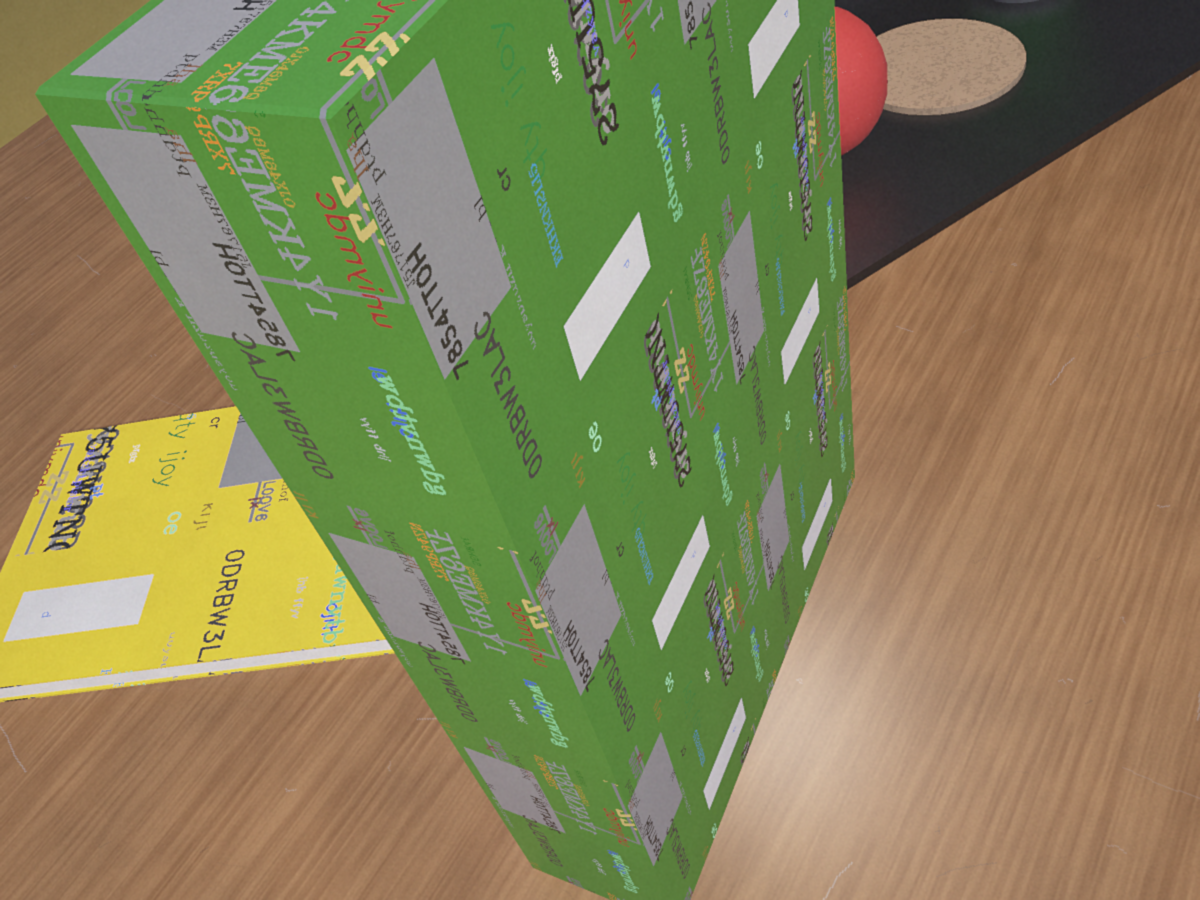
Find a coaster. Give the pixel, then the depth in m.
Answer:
[949,65], 0.619 m

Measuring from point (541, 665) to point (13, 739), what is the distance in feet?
1.060

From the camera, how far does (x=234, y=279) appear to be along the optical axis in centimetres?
16.8

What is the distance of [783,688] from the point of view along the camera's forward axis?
1.285 feet

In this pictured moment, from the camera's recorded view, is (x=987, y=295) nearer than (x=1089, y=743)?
No

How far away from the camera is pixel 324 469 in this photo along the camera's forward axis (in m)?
0.205

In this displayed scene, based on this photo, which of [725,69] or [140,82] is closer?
[140,82]

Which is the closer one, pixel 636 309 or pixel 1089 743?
pixel 636 309

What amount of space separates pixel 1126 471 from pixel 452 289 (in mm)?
349

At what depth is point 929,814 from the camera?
1.153ft

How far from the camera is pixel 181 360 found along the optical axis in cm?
59.6

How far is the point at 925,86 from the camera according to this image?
0.609 meters

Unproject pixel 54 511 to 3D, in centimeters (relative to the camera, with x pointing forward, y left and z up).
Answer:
(51.8, 26.1, -2.9)

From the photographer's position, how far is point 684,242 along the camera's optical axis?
0.779ft

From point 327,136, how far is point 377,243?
0.054 ft

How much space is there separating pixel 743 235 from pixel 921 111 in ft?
1.248

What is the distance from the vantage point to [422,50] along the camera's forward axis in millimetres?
145

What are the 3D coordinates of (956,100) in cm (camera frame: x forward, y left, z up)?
(59.4, -19.6, 19.2)
